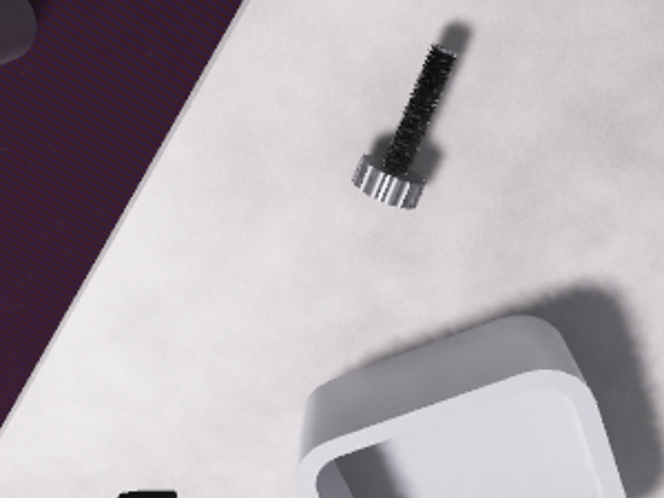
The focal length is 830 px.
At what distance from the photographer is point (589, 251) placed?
310 millimetres

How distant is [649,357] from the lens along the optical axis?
1.064 feet

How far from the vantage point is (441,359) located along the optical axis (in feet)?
1.012

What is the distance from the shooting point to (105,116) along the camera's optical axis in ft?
3.470

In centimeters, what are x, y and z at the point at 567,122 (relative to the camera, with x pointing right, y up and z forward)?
(8.2, 4.3, 29.4)

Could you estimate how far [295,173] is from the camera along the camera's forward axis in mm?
302

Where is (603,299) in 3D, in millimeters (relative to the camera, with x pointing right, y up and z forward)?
(104, -20, 316)

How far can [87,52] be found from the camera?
1.032 meters

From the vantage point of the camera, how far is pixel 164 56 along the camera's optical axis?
3.387 ft

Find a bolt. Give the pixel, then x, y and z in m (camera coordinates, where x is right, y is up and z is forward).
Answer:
(392, 169), at (0.021, 0.026, 0.284)

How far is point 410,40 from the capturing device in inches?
11.25
